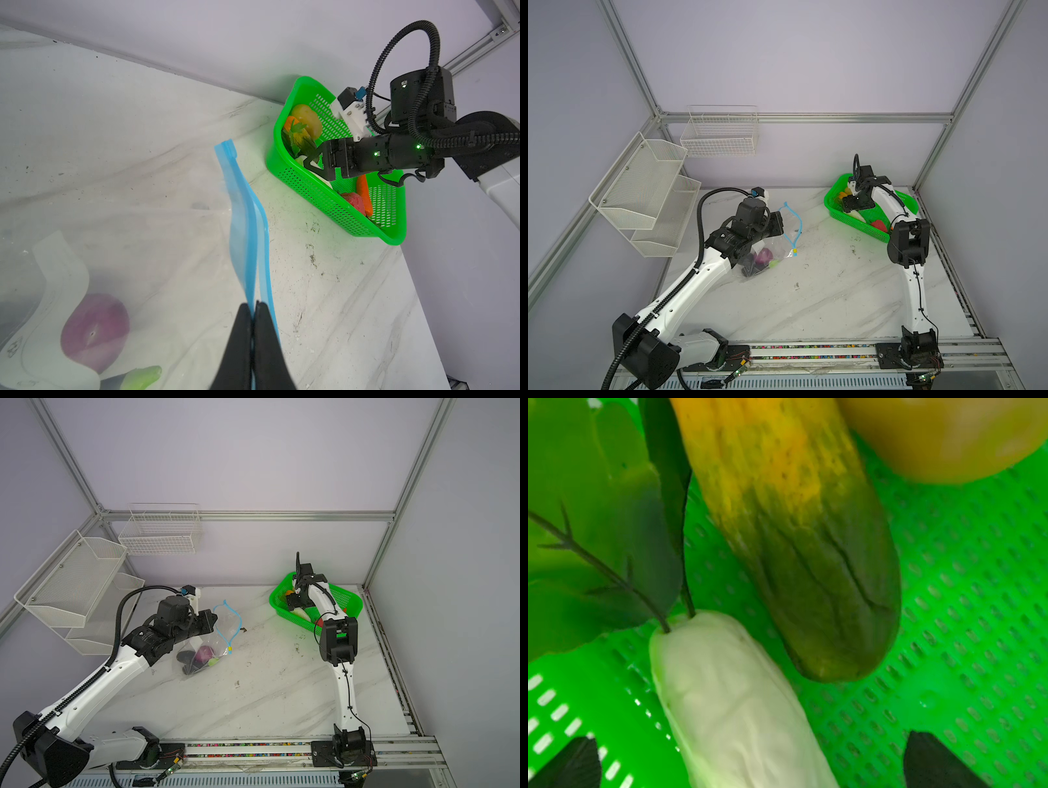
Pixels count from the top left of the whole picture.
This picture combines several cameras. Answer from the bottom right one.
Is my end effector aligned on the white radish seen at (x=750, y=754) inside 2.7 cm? yes
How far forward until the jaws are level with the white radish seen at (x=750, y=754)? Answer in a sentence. For the fingertips to be even with the white radish seen at (x=750, y=754), the arm must advance 9 mm.
